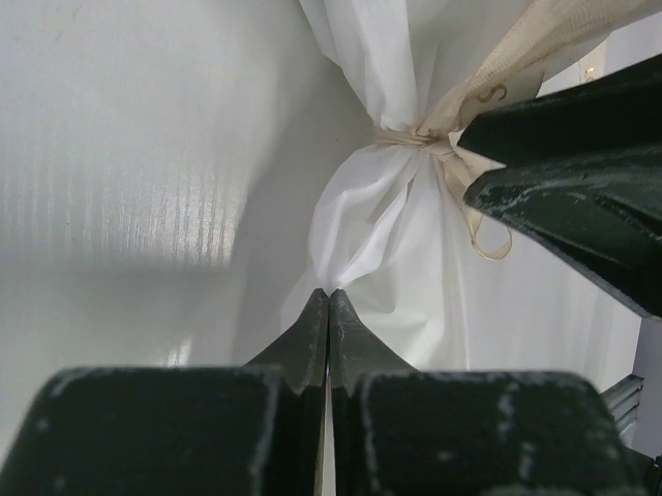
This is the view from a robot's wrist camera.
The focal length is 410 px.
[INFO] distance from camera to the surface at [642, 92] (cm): 13
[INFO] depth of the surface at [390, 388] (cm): 4
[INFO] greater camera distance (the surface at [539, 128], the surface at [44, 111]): surface at [539, 128]
